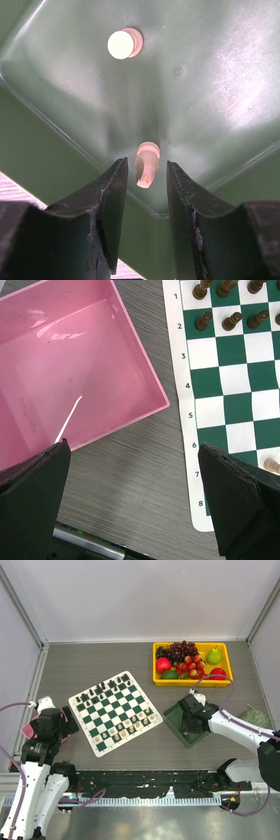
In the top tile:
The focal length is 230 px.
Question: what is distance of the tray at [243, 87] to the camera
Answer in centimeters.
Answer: It's 14.5 cm away.

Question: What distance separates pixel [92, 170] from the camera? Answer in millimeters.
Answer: Approximately 174 mm.

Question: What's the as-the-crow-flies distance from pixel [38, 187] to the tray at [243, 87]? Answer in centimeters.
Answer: Approximately 13.9 cm.

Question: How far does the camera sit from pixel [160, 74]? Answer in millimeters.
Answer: 147 mm from the camera.

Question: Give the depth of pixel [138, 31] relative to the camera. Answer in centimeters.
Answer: Maybe 13.5 cm.

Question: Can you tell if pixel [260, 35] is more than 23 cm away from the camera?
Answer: No

